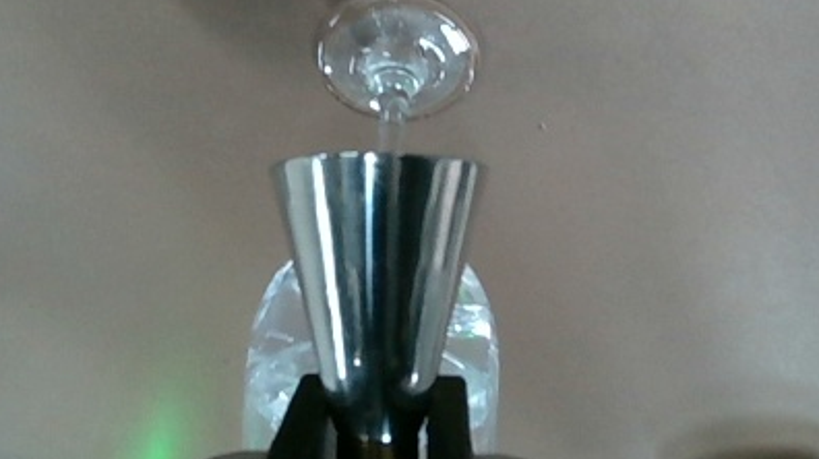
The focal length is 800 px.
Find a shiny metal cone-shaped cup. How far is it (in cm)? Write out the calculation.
Location: (375, 220)
Edge pixels: (356, 435), (378, 154)
Apparent size = sqrt((378 - 356)^2 + (435 - 154)^2) = 282 px
True size ≈ 4.9 cm
Depth = focal length * true size / apparent size = 800 * 4.9 / 282 = 13.9 cm
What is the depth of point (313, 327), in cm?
14.2
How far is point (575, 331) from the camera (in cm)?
50.5
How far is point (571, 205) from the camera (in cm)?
41.5
